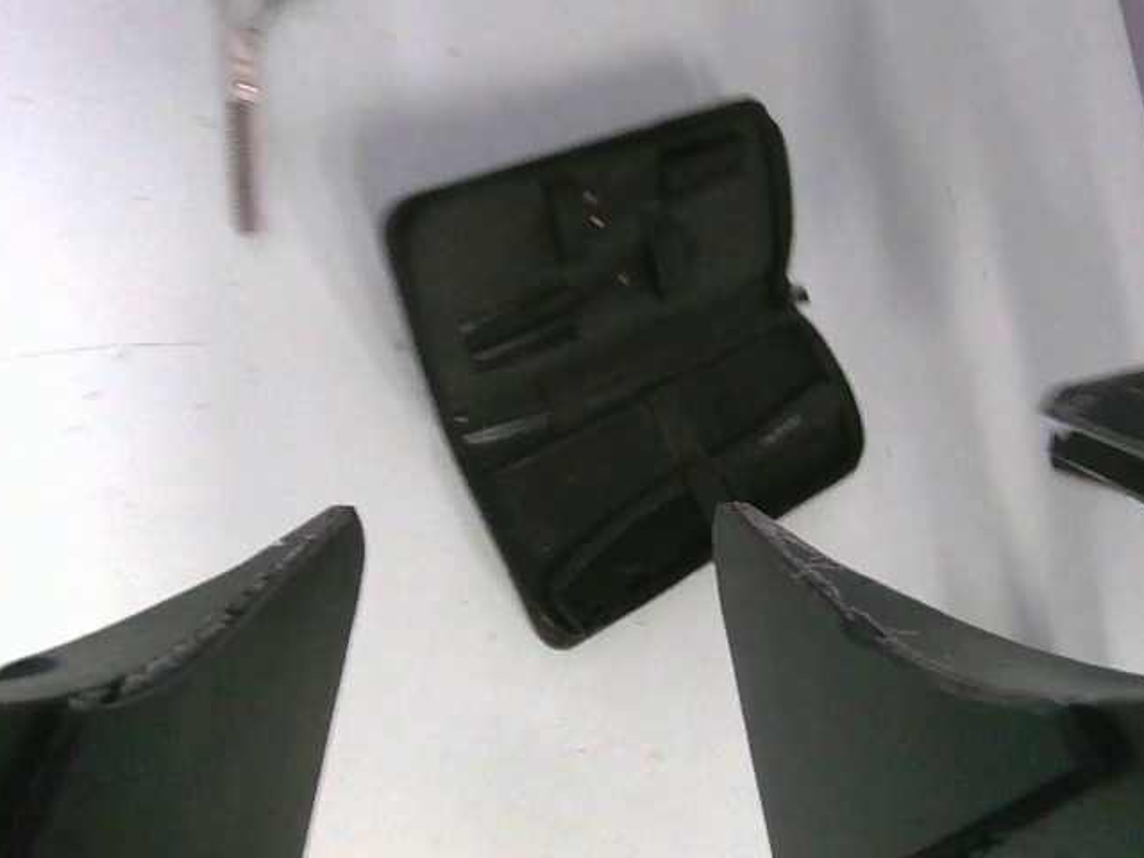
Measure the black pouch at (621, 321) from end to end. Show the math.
Physical size ≈ 20.5 cm
Opposite edges: (571, 149), (694, 570)
Size in the image = √((694 − 571)² + (570 − 149)²) = 439 px
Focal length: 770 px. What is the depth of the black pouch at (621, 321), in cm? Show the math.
Distance = focal length × physical size / size in the image = 770 × 20.5 / 439 = 36.0 cm
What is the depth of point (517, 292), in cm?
34.8
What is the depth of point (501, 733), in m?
0.336
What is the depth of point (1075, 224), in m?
0.555
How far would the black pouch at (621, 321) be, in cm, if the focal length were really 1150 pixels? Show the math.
Distance = focal length × physical size / size in the image = 1150 × 20.5 / 439 = 53.7 cm
